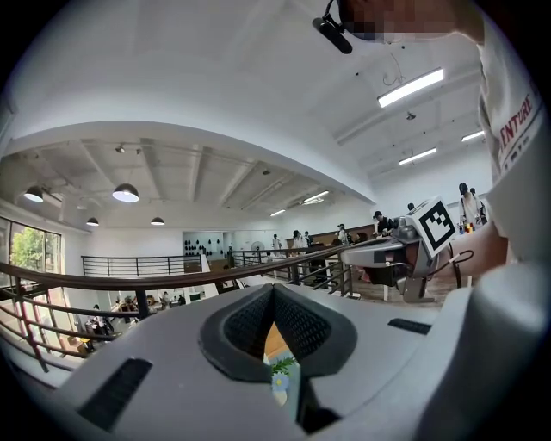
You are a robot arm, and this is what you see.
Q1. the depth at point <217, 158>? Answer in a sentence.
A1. The camera is separated from point <217, 158> by 3.46 m.

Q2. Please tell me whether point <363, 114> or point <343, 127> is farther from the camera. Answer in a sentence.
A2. Ranking point <363, 114> and point <343, 127> by depth, the farther comes out as point <343, 127>.

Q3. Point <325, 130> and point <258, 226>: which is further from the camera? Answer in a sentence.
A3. Depth comparison of point <325, 130> and point <258, 226>: the farther is point <258, 226>.

